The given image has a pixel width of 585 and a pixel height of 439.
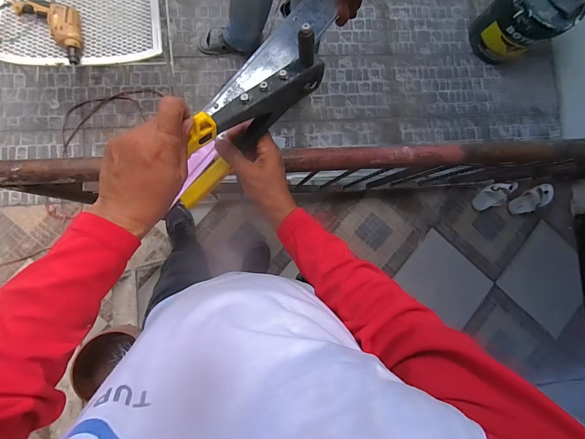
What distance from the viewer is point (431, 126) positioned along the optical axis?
159.5 centimetres

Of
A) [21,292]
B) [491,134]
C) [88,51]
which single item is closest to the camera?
[21,292]

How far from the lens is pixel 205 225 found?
143.9 cm

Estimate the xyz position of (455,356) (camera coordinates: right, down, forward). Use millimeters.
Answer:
(152, 128, 315)

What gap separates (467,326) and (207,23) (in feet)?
6.106

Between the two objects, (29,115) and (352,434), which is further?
(29,115)

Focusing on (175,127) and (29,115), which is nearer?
(175,127)

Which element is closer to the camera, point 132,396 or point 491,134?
point 132,396

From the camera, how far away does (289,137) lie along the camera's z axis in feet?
5.032

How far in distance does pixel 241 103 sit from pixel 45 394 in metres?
0.324

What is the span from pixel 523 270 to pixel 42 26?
225.4 centimetres

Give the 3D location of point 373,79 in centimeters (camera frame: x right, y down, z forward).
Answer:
(39.3, -67.9, 156.6)

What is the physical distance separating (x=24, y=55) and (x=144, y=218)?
114.8 centimetres

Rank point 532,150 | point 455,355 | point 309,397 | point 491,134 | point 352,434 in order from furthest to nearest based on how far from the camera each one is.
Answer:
point 491,134
point 532,150
point 455,355
point 309,397
point 352,434

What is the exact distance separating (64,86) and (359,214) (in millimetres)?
1440

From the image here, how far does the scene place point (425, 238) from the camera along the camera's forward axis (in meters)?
1.575

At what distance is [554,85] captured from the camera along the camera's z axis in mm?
1686

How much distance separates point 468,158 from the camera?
2.530ft

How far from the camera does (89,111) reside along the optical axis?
4.485 ft

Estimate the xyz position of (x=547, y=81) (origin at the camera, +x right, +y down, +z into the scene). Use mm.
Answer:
(1298, -707, 1664)

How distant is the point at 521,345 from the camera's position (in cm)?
163.3

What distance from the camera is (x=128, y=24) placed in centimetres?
111.0

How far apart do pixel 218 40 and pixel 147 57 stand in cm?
47.2
